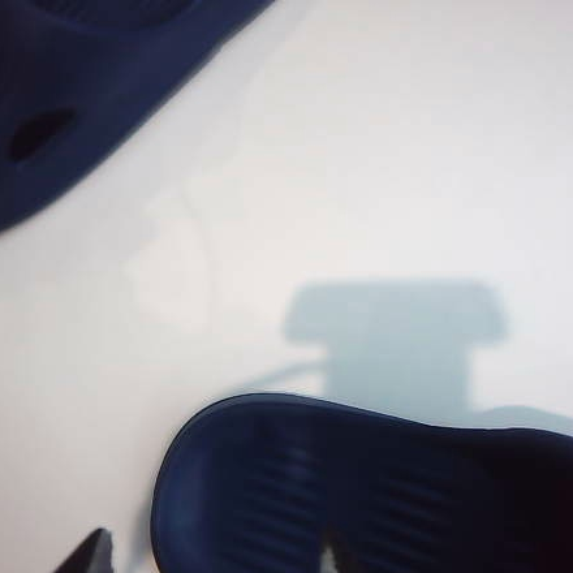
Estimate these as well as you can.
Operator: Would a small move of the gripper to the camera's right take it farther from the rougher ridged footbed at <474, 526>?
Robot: no
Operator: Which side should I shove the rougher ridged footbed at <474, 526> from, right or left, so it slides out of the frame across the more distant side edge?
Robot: right
